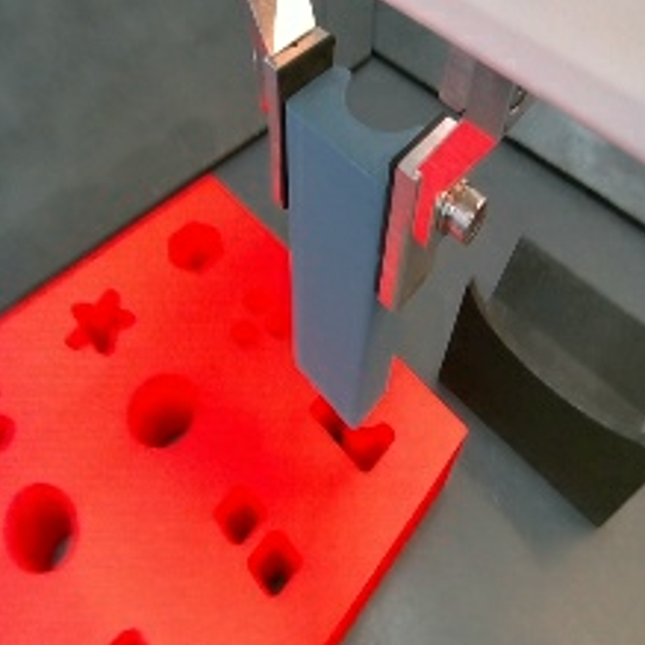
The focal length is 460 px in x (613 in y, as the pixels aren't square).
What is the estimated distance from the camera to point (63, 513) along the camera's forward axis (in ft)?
0.780

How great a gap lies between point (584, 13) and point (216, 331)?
0.765 feet

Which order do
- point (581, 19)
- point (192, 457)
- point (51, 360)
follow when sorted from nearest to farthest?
point (581, 19), point (192, 457), point (51, 360)

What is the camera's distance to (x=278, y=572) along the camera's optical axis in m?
0.242

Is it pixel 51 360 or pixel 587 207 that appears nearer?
pixel 51 360

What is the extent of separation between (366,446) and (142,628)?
0.424 ft

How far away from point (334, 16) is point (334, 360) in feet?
1.301

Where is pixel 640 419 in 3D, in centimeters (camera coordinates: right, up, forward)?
(21.1, -4.8, 30.6)

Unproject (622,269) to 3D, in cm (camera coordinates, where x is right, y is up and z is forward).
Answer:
(25.3, 3.4, 38.8)

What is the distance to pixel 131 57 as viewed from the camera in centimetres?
37.2

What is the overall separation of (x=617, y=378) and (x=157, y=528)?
300 millimetres

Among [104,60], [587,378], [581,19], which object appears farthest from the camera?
[104,60]

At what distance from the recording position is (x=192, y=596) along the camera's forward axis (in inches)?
7.88

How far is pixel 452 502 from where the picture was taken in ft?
0.915

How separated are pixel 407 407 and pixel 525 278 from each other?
0.506 feet

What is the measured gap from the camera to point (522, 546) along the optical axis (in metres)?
0.269

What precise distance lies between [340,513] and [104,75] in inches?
12.42

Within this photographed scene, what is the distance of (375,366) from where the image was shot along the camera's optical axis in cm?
17.1

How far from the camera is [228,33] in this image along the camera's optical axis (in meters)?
0.420

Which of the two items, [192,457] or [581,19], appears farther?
[192,457]

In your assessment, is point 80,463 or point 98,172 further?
point 98,172

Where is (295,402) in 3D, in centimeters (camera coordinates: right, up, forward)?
(-1.4, -3.2, 25.1)

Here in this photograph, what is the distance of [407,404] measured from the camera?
9.97 inches
